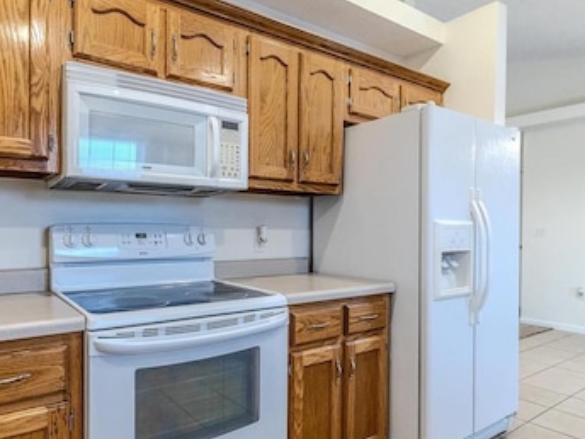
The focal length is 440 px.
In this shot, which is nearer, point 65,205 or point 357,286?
point 65,205

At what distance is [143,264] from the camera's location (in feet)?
6.47

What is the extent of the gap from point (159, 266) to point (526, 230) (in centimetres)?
536

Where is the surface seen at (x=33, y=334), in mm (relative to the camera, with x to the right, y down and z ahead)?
(-774, 343, 1192)

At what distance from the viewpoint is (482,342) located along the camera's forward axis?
2.54 meters

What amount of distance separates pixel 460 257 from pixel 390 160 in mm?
638

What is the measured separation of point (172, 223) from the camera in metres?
2.17

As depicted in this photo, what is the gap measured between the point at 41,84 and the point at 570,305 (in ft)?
19.8

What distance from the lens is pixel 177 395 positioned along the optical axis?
149cm

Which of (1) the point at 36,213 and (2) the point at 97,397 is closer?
(2) the point at 97,397

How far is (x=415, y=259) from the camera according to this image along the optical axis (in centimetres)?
228

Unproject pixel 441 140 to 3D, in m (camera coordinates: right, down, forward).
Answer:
(0.71, -0.38, 2.29)

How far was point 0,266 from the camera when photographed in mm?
1662

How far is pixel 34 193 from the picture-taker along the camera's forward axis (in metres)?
1.76

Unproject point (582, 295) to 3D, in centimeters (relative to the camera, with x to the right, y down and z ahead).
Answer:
(328, 90, 553)

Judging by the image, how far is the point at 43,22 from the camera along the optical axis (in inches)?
60.0

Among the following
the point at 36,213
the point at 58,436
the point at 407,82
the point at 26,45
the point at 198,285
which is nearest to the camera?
the point at 58,436

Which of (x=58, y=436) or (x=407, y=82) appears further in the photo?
(x=407, y=82)

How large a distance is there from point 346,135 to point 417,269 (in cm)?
88

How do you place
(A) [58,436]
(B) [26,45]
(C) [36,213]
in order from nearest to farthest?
(A) [58,436] → (B) [26,45] → (C) [36,213]

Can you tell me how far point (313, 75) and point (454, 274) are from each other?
1305mm

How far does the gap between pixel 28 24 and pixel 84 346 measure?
116 centimetres

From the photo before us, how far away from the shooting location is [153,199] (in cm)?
211
